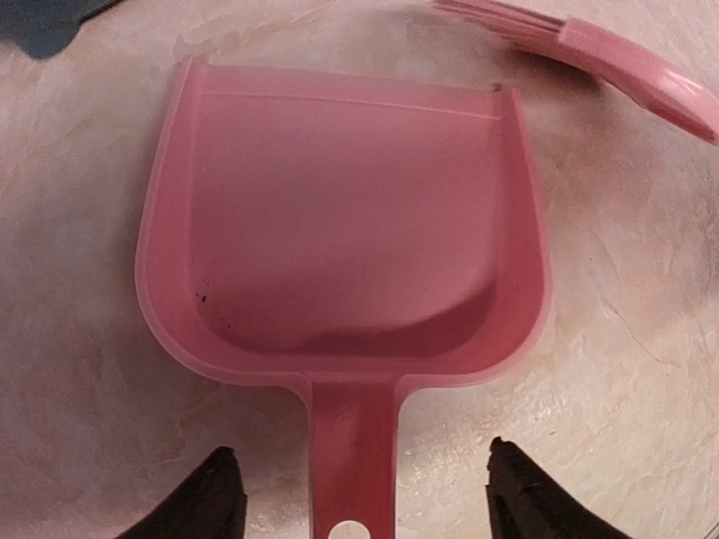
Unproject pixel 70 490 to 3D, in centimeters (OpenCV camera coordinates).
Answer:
(-12.6, 9.6, 12.1)

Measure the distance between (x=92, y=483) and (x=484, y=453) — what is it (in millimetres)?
165

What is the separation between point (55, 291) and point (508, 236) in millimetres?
191

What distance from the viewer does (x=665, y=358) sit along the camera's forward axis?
16.2 centimetres

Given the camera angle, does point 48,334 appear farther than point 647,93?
Yes

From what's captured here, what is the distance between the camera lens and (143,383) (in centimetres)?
13.3

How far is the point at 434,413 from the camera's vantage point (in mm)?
145

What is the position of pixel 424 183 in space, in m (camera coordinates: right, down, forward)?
(0.025, -0.035, 0.156)

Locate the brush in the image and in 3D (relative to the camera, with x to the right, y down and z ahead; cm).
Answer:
(606, 55), at (7.7, -6.8, 9.6)

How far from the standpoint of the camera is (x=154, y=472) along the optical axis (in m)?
0.128

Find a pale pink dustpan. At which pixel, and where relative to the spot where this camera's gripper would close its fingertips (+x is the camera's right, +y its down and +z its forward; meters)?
[348, 236], offset (-0.006, -0.063, 0.055)

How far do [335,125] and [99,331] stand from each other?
127 millimetres

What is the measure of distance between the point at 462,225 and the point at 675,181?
0.150m

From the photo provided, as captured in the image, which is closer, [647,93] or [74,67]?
[647,93]

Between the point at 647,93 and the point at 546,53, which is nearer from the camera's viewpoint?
the point at 647,93

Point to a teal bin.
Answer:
[44, 29]

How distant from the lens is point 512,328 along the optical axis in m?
0.134

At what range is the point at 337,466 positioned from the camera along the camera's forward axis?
4.08 inches

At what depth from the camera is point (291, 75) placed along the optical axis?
15.5 centimetres

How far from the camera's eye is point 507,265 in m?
0.153
